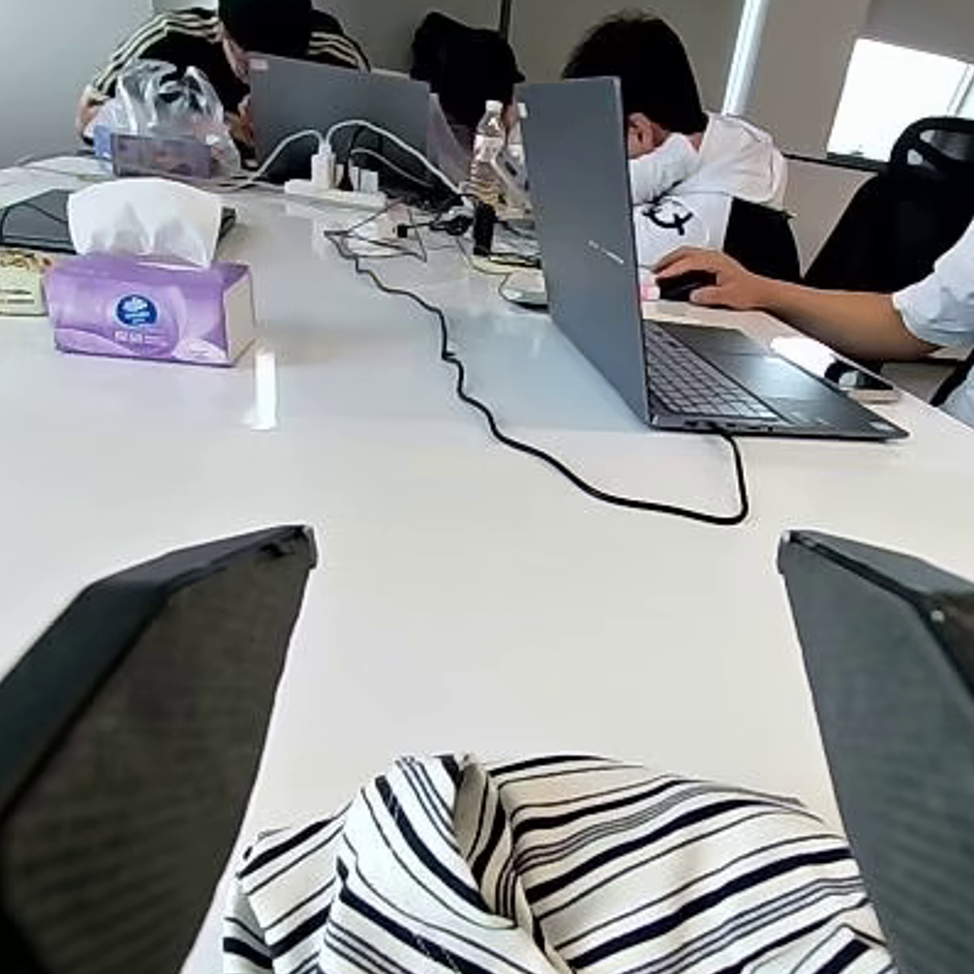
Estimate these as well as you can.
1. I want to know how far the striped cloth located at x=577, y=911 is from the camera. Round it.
20 centimeters
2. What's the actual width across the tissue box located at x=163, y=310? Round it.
7 centimeters
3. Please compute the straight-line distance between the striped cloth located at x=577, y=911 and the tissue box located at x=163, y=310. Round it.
52 centimeters
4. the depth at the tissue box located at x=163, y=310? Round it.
54 centimeters
